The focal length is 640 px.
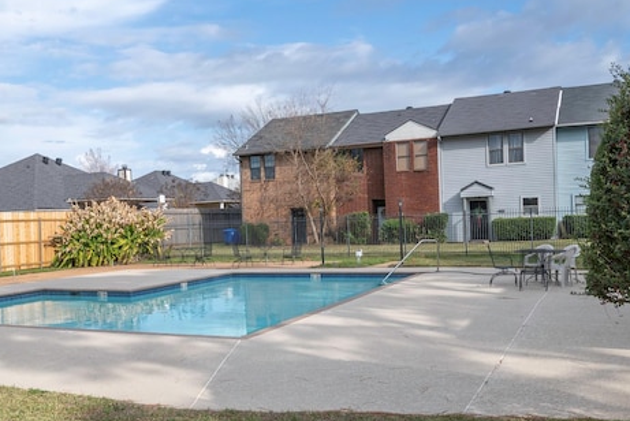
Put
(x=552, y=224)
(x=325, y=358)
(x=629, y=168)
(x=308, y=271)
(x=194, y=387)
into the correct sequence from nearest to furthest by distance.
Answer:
1. (x=629, y=168)
2. (x=194, y=387)
3. (x=325, y=358)
4. (x=308, y=271)
5. (x=552, y=224)

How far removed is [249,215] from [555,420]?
3088cm

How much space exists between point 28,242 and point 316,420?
20574 mm

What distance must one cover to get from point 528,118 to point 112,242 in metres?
18.7

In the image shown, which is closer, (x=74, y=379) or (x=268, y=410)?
(x=268, y=410)

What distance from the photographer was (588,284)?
12.9 feet

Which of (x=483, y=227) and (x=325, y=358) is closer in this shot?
(x=325, y=358)

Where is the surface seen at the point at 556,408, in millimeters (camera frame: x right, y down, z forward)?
(1904, 1559, 5072)

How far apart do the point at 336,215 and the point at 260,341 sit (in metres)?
24.9

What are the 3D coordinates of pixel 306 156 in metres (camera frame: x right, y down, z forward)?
(-0.45, -2.83, 33.72)

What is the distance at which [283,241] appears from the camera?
105 ft

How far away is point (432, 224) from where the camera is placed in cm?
2921

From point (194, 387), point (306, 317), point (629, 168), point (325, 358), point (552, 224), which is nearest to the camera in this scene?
point (629, 168)

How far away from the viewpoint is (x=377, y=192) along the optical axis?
32535 mm

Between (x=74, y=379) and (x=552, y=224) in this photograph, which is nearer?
(x=74, y=379)

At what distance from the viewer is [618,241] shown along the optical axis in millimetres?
3365

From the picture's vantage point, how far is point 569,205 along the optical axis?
28444 mm

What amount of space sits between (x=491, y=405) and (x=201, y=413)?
2.35 metres

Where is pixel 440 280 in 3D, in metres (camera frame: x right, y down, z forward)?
(2.86, 1.61, 14.65)

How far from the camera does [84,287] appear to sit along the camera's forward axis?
1604cm

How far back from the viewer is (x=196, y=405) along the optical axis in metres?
5.45

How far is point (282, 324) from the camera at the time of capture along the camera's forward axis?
9.40 metres

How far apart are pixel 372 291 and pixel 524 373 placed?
23.0 ft
